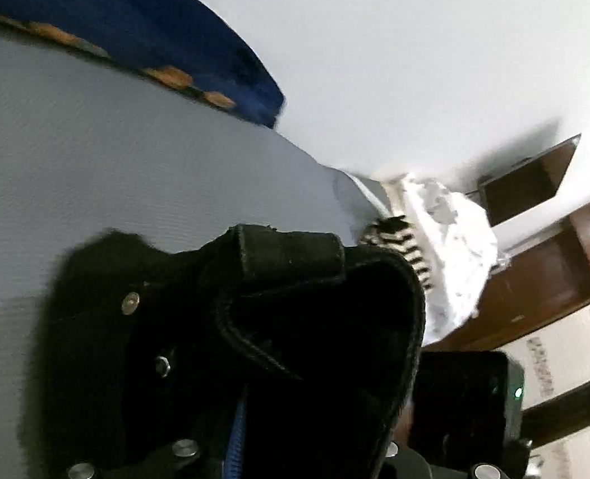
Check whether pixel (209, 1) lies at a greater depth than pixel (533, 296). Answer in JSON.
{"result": false}

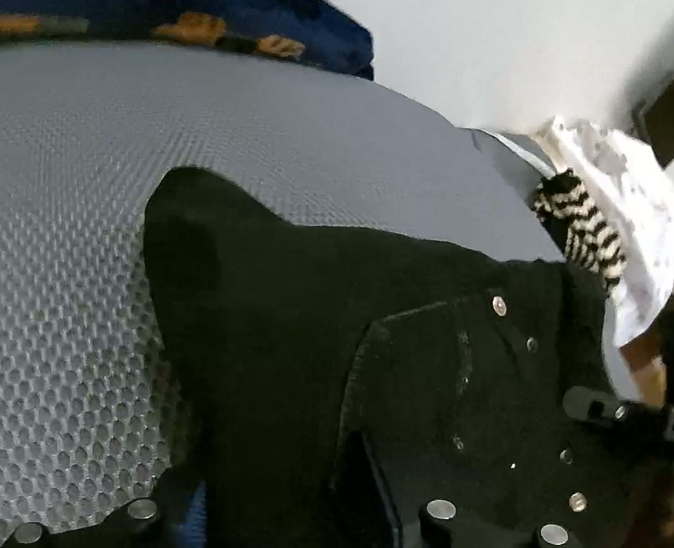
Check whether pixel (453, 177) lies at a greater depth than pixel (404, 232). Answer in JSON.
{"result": true}

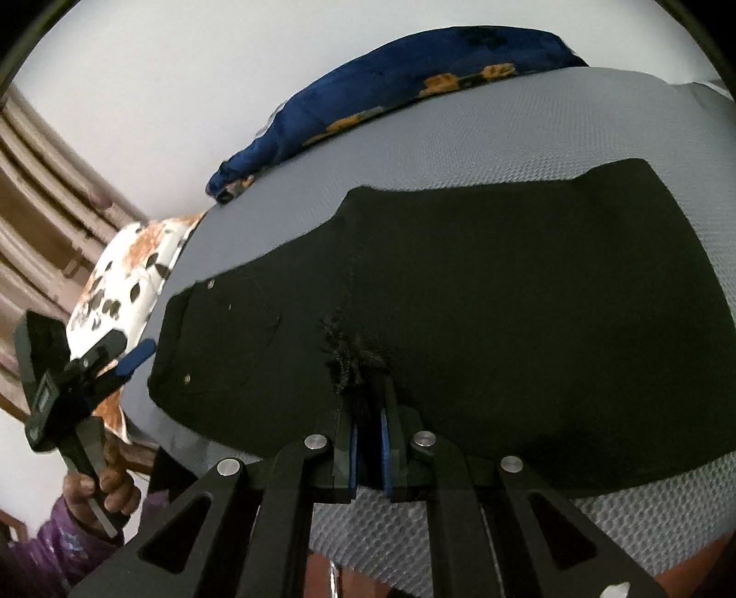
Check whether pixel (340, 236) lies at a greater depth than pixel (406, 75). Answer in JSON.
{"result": false}

